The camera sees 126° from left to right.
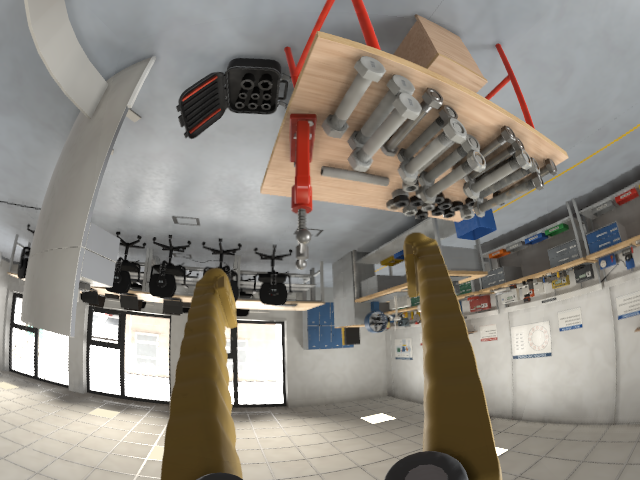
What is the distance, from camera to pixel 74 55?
0.879m

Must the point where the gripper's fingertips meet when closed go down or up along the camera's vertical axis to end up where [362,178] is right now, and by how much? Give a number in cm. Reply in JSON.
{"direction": "up", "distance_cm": 23.9}

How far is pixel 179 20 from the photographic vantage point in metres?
1.024

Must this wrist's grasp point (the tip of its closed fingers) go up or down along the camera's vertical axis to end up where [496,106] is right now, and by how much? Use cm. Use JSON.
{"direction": "up", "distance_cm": 40.9}

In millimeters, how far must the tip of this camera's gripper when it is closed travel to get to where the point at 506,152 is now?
891

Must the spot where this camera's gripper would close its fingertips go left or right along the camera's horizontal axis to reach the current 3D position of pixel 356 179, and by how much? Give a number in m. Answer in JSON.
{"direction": "right", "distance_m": 0.128}

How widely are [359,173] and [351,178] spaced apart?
0.035 meters

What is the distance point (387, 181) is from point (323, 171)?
0.241 m

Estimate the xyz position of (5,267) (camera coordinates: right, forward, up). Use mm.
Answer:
(-9187, 4850, -803)

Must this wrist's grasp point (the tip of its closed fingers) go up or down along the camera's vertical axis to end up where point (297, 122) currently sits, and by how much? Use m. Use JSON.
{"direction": "up", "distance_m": 0.330}

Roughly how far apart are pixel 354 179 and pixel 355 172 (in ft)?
0.080

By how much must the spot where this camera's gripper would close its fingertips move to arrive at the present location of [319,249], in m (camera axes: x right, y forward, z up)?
(-0.006, 4.383, -0.123)

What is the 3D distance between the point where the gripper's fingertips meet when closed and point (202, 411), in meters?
0.160

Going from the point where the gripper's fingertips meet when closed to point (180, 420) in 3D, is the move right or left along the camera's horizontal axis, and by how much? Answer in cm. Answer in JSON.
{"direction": "left", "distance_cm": 4.3}

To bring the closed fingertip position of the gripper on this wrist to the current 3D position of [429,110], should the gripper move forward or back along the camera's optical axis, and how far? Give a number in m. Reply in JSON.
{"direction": "forward", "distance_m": 0.414}

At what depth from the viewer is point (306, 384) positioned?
7243 millimetres

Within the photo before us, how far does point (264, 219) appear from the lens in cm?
342.3

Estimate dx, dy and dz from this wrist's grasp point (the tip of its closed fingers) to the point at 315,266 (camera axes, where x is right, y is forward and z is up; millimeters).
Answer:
(-86, 5427, -490)

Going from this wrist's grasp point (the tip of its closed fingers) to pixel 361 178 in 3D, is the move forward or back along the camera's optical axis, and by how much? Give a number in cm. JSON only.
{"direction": "forward", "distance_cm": 74.6}

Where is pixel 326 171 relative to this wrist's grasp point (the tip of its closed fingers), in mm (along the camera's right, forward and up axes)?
(24, 706, 253)
